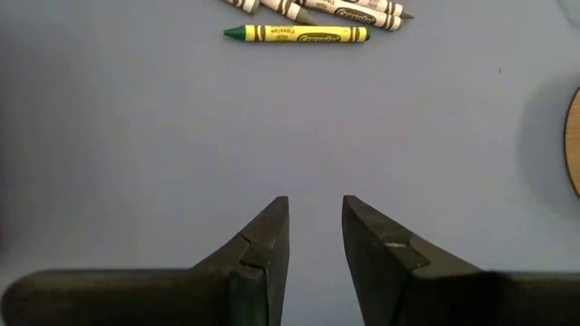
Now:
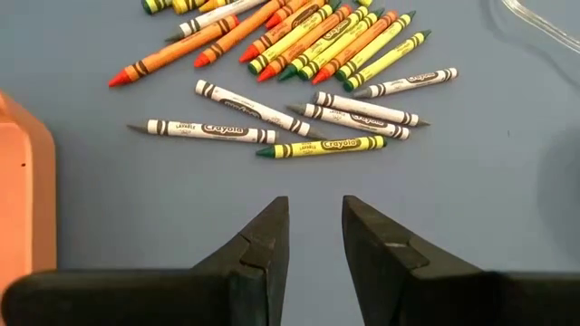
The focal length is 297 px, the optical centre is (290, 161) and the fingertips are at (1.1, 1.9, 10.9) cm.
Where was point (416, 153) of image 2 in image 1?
[400, 56]
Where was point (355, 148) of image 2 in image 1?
[335, 39]
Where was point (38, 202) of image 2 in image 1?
out of view
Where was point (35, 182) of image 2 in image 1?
out of view
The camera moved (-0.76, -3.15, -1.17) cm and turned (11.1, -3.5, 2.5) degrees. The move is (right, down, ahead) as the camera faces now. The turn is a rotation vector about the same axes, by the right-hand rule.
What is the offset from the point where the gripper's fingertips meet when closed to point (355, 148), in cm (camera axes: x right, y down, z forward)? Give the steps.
In image 1: (335, 39)
Lens distortion: small
With the camera's turn undone = (335, 39) rotated by (-11.1, 3.5, -2.5) degrees = (347, 99)
Disparity in y = 99 − 148 = -49 px
Pixels from centre = 99 − 161 = -62 px
Depth = (focal length × move down − pixels from centre × move ahead) ÷ disparity = (297 × (-3.15) − (-62) × (-1.17)) ÷ (-49) = (-935.55 − 72.54) ÷ (-49) = -1008.09 ÷ (-49) = 20.6 cm
Right of the camera = (x − centre x) × depth ÷ focal length = (355 − 290) × 20.6 ÷ 297 = 4.5 cm
Down from the camera = (y − centre y) × depth ÷ focal length = (148 − 161) × 20.6 ÷ 297 = -0.9 cm
Offset = (right, down, depth) − fingertips = (4.5, -0.9, 20.6) − (1.1, 1.9, 10.9) = (3.4, -2.8, 9.7) cm
Would the fingertips close on that exact spot? no
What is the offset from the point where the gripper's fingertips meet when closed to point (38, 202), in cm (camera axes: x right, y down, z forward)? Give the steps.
In image 1: out of view, so can't triangulate
Estimated depth ≈ 13.5 cm
Right of the camera = (x − centre x) × depth ÷ focal length = (38 − 290) × 13.5 ÷ 297 = -11.5 cm
Down from the camera = (y − centre y) × depth ÷ focal length = (202 − 161) × 13.5 ÷ 297 = 1.9 cm
Offset = (right, down, depth) − fingertips = (-11.5, 1.9, 13.5) − (1.1, 1.9, 10.9) = (-12.6, 0.0, 2.6) cm
Would the fingertips close on that exact spot? no
